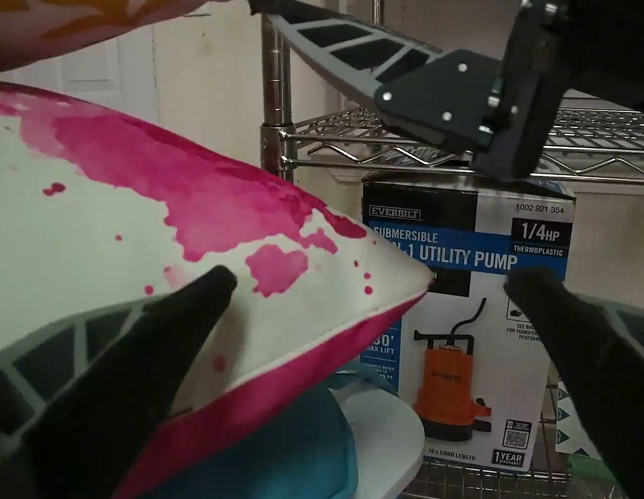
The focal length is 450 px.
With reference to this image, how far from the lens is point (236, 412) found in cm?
13.8

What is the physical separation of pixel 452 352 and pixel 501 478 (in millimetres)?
178

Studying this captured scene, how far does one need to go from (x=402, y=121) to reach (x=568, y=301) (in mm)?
67

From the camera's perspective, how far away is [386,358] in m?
0.498

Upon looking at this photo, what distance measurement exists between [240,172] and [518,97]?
105 mm

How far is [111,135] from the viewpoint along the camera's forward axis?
0.516 ft

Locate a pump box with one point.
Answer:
(472,324)

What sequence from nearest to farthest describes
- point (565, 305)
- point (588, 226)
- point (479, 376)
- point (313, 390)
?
point (565, 305)
point (313, 390)
point (479, 376)
point (588, 226)

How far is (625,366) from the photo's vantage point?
72 millimetres

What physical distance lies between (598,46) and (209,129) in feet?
3.202

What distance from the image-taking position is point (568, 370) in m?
0.090

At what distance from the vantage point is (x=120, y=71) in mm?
1043

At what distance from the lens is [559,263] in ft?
1.301

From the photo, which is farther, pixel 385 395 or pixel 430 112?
pixel 385 395

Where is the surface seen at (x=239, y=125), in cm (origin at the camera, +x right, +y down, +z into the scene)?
(-18.5, -26.4, 97.0)

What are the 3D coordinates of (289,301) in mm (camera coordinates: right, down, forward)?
(-11, 17, 151)

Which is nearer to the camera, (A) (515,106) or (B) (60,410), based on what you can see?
(B) (60,410)

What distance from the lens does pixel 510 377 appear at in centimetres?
45.6
